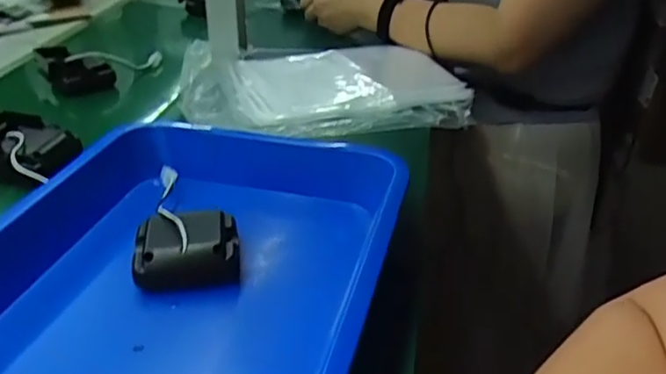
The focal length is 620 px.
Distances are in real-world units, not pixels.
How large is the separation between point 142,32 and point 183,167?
2.440 ft

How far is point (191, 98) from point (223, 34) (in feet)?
0.465

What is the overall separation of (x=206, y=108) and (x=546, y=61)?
17.63 inches

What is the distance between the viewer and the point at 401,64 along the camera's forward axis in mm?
803

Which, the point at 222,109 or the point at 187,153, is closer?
the point at 187,153

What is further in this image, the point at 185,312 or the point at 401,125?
the point at 401,125

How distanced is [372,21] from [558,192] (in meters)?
0.391

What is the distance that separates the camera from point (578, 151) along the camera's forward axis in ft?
3.228

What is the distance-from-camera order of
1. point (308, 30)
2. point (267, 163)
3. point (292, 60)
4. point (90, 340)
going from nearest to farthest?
1. point (90, 340)
2. point (267, 163)
3. point (292, 60)
4. point (308, 30)

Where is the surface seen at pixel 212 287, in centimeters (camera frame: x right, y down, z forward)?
(-8.3, 6.9, 42.6)

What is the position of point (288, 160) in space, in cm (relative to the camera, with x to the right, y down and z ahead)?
(-3.8, -2.3, 53.4)

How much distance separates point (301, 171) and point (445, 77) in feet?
1.016

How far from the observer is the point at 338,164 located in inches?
20.58

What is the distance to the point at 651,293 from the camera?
14.18 inches

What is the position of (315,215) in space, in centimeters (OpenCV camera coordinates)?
(-1.4, 2.4, 51.6)

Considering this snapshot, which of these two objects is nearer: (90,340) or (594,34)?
(90,340)

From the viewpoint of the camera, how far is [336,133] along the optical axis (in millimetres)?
639

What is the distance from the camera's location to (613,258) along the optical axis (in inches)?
46.36

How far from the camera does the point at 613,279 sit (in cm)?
118.3

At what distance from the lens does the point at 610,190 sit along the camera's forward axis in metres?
1.089

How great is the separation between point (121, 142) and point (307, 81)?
25.0 cm

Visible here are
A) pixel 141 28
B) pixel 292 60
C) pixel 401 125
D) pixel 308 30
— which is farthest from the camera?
pixel 141 28

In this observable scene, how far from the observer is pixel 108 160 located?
53.2cm
